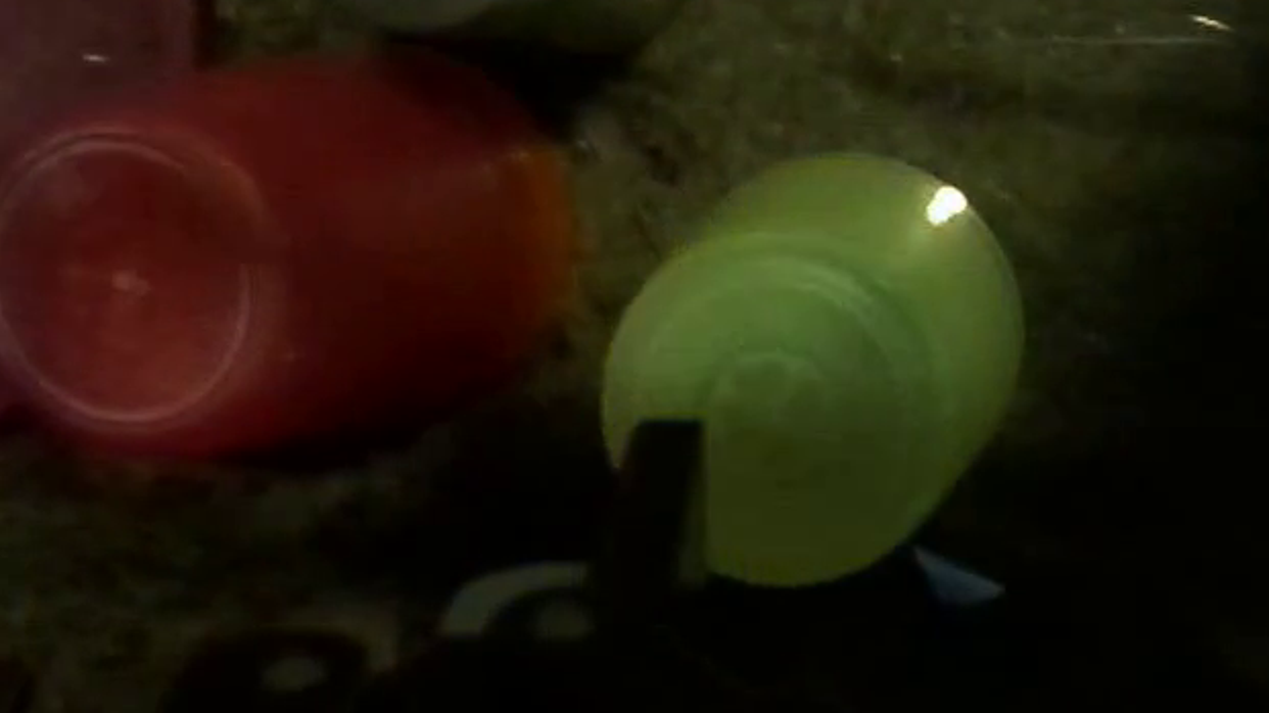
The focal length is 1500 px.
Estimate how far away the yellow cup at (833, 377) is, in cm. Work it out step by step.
Physical span ≈ 5.5 cm
Endpoints: (691, 243), (951, 489)
Span in the image = √((951 − 691)² + (489 − 243)²) = 358 px
Distance from the camera = focal length × physical span ÷ span in the image = 1500 × 5.5 ÷ 358 = 23.0 cm
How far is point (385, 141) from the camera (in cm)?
26.0
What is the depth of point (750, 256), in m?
0.23
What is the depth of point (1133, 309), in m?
0.30
